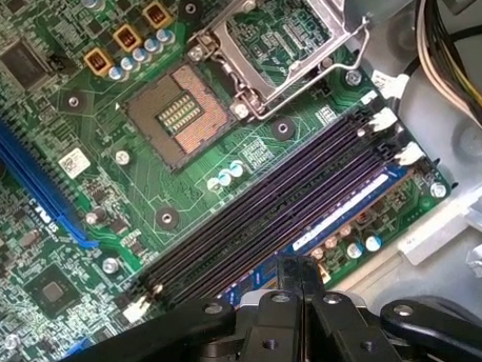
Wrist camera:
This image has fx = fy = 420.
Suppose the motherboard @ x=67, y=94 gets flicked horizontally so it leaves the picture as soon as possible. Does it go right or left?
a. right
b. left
b.
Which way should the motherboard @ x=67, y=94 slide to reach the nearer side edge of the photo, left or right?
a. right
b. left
b.
